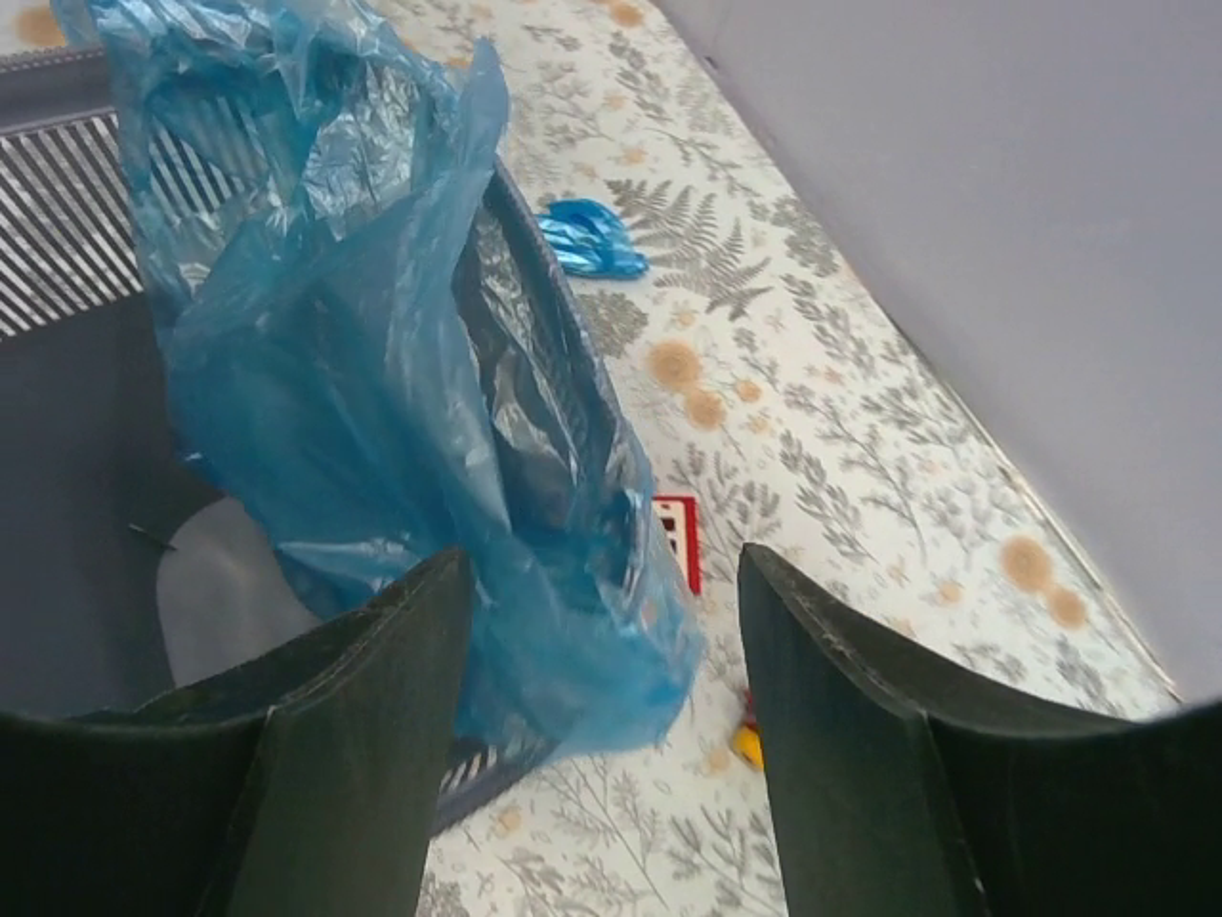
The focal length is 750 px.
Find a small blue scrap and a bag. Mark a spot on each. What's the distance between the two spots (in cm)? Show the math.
Small blue scrap: at (587, 237), depth ≈ 55.2 cm
Bag: at (384, 373), depth ≈ 18.6 cm
Gap in the image plane ≈ 15.0 cm
Depth gap = 55.2 − 18.6 = 36.6 cm
Total distance = √(gap in the image plane² + depth gap²) = √(15.0² + 36.6²) = 39.6 cm
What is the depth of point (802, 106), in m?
0.60
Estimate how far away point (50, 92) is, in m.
0.23
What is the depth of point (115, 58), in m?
0.22
